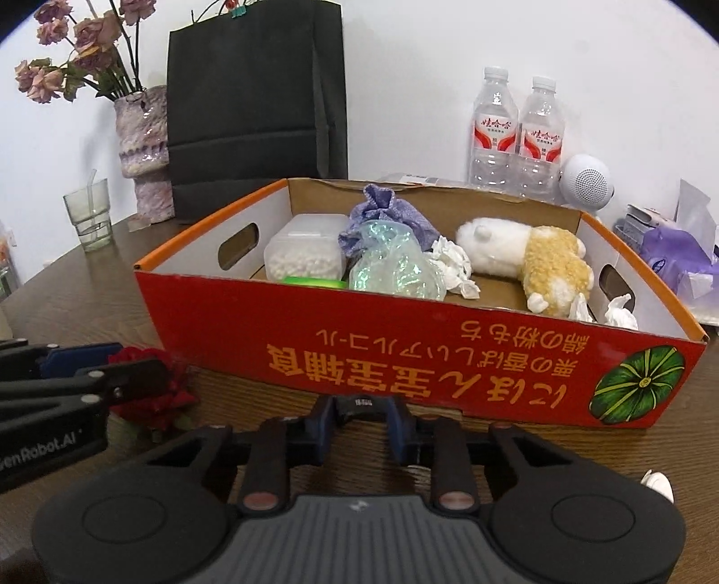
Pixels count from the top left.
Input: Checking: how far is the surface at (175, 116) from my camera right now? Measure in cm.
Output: Approx. 36.0 centimeters.
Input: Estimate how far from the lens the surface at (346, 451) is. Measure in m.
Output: Approx. 0.151 meters.
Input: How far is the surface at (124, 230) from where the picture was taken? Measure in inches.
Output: Approx. 18.4 inches.
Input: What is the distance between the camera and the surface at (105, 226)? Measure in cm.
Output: Approx. 41.1 centimeters.
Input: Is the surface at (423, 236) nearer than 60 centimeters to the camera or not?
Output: Yep.
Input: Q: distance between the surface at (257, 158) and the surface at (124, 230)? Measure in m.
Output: Approx. 0.304 meters.
